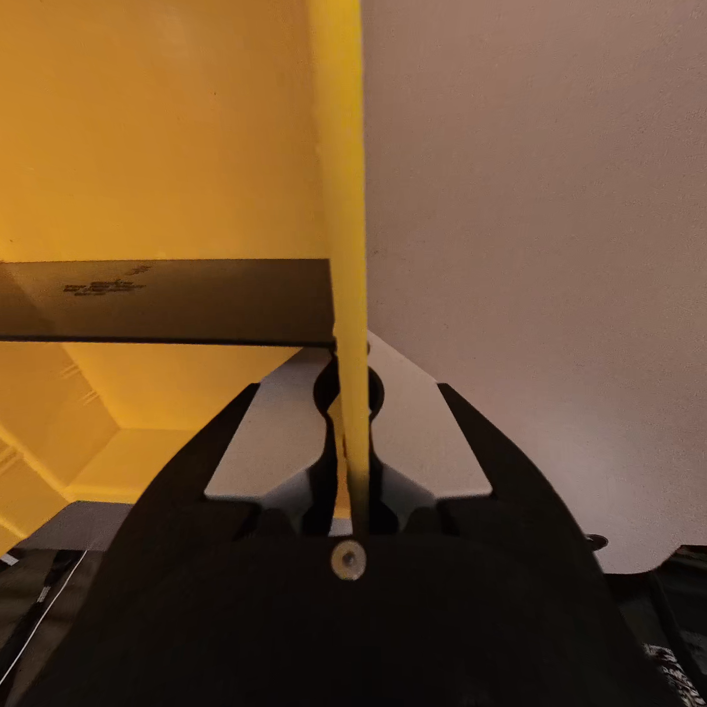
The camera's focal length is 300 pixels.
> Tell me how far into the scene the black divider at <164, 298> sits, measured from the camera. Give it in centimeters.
11.2
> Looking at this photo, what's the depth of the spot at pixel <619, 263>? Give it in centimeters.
13.6
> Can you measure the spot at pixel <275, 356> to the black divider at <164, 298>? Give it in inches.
2.9
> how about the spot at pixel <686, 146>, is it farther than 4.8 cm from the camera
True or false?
True.
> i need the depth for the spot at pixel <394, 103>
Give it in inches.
4.4
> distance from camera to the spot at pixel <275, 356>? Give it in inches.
7.0
